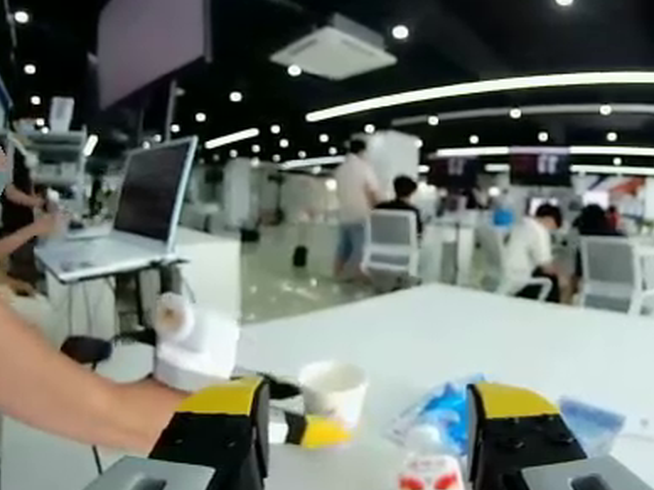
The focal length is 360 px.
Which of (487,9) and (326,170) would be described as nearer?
(487,9)

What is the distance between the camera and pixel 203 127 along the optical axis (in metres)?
5.44

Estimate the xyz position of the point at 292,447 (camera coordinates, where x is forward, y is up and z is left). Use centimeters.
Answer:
(34.1, -21.7, 4.2)

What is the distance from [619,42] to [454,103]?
2.83 metres

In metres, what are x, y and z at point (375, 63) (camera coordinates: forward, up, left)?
(3.256, 1.834, -0.453)

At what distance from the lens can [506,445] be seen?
6.7 centimetres

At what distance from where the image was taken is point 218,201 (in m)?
5.48

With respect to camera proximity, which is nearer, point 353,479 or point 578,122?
point 353,479

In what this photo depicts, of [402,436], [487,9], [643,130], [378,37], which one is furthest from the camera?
[643,130]

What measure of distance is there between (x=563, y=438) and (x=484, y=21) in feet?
11.68

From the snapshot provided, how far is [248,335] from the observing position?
671 mm

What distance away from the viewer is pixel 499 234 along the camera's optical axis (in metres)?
2.19

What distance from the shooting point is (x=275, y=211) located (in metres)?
5.55

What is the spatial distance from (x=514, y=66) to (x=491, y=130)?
1963mm

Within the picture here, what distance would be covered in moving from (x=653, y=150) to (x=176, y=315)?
21.379 ft

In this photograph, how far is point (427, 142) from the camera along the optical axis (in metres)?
5.99

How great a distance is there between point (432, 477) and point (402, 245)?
2.69 meters

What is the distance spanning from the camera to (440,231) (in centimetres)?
368.9

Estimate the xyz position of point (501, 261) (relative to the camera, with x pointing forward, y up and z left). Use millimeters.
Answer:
(2168, -121, -1147)

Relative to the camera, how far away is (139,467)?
0.202ft

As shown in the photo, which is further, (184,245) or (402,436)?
(184,245)

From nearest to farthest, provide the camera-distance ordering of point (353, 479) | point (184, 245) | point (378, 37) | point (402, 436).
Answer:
1. point (353, 479)
2. point (402, 436)
3. point (184, 245)
4. point (378, 37)

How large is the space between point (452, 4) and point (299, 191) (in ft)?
11.58
